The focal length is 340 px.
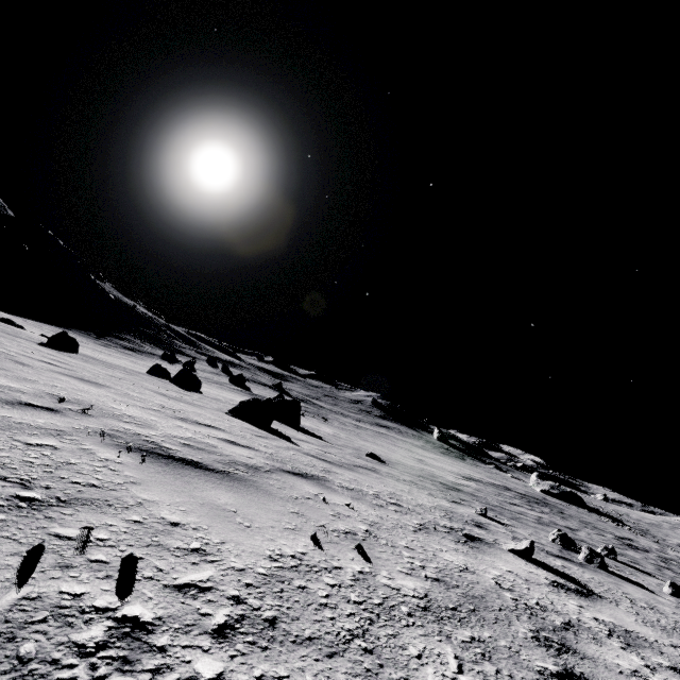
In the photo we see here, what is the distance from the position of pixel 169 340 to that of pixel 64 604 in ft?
191

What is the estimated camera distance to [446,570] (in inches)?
98.6

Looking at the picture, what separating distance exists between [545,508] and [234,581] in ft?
89.5

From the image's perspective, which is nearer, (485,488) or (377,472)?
(377,472)

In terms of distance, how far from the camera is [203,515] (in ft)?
6.42

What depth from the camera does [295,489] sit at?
3.33 metres

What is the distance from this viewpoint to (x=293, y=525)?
7.60ft

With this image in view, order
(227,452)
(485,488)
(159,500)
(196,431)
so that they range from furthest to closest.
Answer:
(485,488) > (196,431) > (227,452) > (159,500)

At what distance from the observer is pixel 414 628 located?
1.55 m

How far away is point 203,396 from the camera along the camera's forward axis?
12.8 meters

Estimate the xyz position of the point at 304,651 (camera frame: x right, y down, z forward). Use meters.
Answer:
(-0.12, 1.06, 1.15)

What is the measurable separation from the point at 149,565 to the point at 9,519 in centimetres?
56

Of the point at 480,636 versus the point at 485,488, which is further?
the point at 485,488

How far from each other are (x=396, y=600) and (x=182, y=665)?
3.87ft

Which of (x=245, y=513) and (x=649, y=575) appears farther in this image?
(x=649, y=575)

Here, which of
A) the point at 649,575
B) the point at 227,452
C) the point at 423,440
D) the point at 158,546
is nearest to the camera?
the point at 158,546

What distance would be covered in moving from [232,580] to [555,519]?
20.8 m

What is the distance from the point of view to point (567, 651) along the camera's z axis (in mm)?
1854

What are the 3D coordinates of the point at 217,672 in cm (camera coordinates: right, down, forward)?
(-34, 93, 95)

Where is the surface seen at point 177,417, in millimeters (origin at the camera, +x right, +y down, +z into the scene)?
(-2519, 1197, 5285)

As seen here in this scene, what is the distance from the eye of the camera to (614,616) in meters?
2.88

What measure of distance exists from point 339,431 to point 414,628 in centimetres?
2227

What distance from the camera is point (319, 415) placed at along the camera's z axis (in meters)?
32.2
